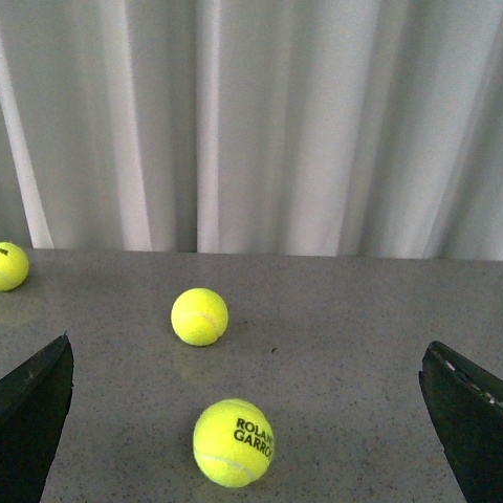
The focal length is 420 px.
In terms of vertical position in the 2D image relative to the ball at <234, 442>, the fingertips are further up.
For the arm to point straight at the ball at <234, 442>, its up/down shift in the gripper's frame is 223 mm down.
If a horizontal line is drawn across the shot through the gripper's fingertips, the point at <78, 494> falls below it.
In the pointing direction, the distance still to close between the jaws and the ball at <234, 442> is 136 mm.
